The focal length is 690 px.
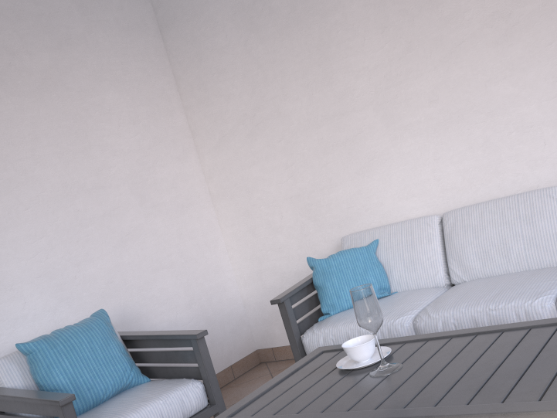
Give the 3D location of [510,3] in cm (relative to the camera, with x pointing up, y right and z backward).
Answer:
(104, 117, -339)

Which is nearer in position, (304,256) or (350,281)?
(350,281)

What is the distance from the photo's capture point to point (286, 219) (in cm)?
452

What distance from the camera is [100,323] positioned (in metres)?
3.48

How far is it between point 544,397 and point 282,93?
9.82 feet

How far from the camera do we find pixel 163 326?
4312 millimetres

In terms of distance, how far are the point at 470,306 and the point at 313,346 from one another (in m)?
0.89

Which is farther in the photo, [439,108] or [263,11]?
[263,11]

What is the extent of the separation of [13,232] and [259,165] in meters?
1.59

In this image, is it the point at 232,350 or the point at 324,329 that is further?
the point at 232,350

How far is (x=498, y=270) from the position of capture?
11.1 ft

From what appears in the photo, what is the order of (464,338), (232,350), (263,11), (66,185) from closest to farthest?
(464,338) < (66,185) < (263,11) < (232,350)

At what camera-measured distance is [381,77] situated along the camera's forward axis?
3.90m

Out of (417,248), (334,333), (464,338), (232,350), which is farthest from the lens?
(232,350)

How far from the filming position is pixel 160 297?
434 cm

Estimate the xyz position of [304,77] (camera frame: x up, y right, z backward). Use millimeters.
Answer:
(812, 163, -4204)

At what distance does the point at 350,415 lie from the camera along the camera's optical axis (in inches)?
76.2

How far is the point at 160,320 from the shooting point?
4.30 metres

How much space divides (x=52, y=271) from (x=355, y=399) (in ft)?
7.51

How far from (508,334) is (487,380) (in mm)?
370

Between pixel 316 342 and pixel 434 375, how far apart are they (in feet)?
4.93

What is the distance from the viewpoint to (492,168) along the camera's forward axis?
3.62 meters

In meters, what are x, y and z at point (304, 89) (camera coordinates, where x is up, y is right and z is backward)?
(0.74, 0.16, -4.22)
